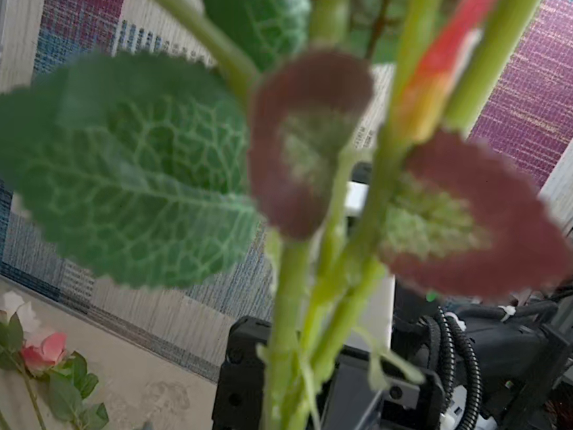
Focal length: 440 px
Question: Which has the lower depth value, pixel (13, 324) or pixel (46, 266)? Reply in plain English.
Answer: Of pixel (13, 324) and pixel (46, 266), nearest the camera position is pixel (13, 324).

Question: How far is pixel (286, 315) from me, looking through this camera (m)? Reply in plain English.
Answer: The range from the camera to pixel (286, 315) is 0.094m.

Question: how far apart pixel (570, 110) and pixel (234, 361)
Report lengths in m. Reply in plain English.
Answer: Pixel (570, 110) and pixel (234, 361) are 0.640m apart.

Question: Is pixel (52, 392) nearer than 1.5m to the camera or not?
Answer: Yes

Question: How far from the camera would you say pixel (283, 272) is (m)? Reply in plain English.
Answer: Relative to the camera, pixel (283, 272) sits at a depth of 0.091m.

Question: Given pixel (570, 110) and pixel (234, 361), return the one closer to the camera. Reply in plain English.
Answer: Between pixel (570, 110) and pixel (234, 361), the one more in the foreground is pixel (234, 361).

